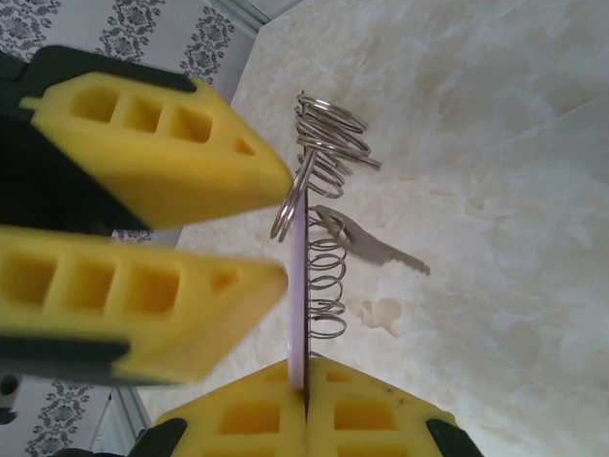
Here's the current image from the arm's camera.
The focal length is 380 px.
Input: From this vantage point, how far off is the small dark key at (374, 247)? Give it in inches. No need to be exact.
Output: About 13 inches
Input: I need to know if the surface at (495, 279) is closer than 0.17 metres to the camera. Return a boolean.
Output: False
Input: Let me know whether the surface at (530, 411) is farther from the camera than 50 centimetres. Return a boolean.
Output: False
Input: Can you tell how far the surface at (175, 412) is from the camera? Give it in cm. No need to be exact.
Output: About 7 centimetres
